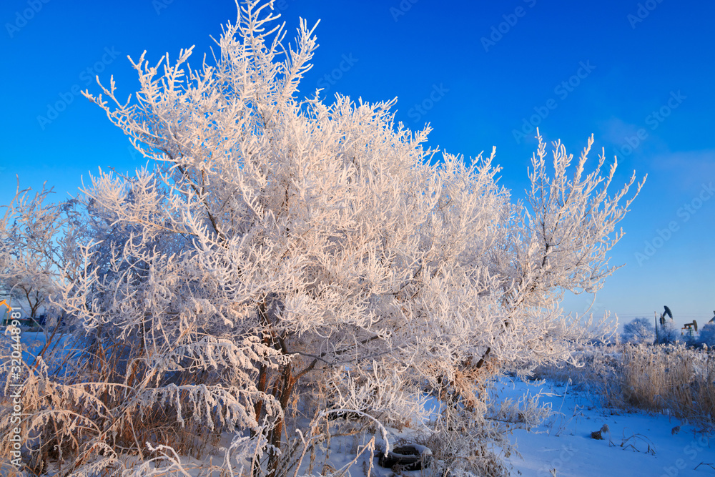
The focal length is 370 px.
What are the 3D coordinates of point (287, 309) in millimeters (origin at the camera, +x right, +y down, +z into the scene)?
(-583, 592, 3076)

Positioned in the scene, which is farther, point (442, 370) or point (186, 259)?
point (442, 370)

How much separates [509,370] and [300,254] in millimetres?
4727

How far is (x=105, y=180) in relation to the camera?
3113 millimetres

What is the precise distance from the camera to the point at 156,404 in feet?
13.1

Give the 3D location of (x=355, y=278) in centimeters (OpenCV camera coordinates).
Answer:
(-2, 38, 350)

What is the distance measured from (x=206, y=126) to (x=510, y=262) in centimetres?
451

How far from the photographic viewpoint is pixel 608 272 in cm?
476

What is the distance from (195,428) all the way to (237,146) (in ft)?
9.93

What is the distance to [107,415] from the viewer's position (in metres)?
3.32

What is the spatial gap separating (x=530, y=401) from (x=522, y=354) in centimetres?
120

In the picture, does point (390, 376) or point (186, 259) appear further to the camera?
point (390, 376)

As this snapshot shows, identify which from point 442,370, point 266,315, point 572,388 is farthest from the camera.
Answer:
point 572,388

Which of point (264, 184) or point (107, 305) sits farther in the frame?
point (107, 305)

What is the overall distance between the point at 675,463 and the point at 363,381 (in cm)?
465

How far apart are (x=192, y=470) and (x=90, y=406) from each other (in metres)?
1.17

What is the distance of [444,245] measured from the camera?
4590 millimetres

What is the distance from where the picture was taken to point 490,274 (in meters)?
5.66

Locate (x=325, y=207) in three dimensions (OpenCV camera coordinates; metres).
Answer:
(-0.29, -0.28, 3.30)

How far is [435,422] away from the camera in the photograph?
4.68m

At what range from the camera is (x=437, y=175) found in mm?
5535

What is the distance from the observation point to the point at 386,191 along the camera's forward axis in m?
4.52

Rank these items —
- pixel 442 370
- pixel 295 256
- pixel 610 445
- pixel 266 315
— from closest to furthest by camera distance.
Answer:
pixel 295 256, pixel 266 315, pixel 442 370, pixel 610 445
